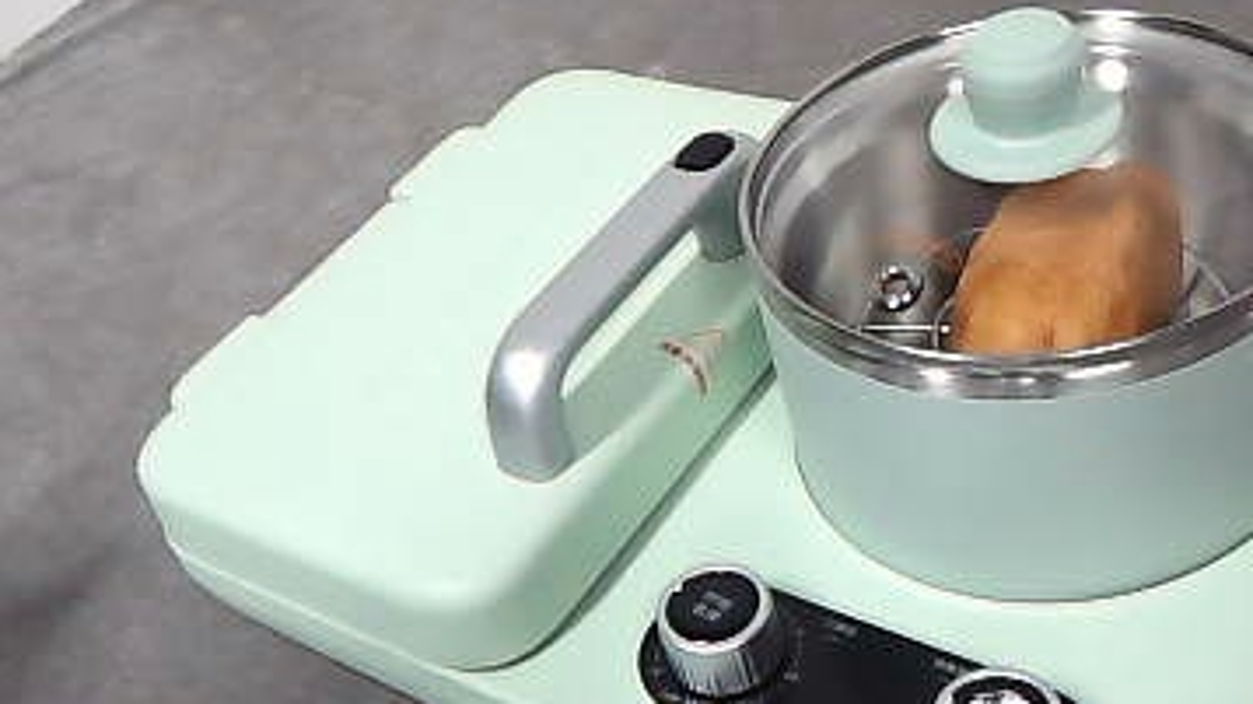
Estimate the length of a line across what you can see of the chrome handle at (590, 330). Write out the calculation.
Physical size ≈ 13.0 cm
Edge pixels: (493, 453), (745, 138)
Size in pixels = √((745 - 493)² + (453 - 138)²) = 403 px
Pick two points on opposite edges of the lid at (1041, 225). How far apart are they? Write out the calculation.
Physical size ≈ 10.1 cm
Edge pixels: (1041, 8), (1041, 394)
Size in pixels = 394 - 8 = 386 px
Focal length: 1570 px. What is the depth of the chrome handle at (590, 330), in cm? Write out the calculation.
Distance = focal length × physical size / size in pixels = 1570 × 13.0 / 403 = 50.6 cm
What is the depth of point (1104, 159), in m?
0.434
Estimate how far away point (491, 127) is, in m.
0.615
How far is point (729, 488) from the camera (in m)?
0.494
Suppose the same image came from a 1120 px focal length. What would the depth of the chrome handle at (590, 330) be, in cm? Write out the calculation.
Distance = focal length × physical size / size in pixels = 1120 × 13.0 / 403 = 36.1 cm
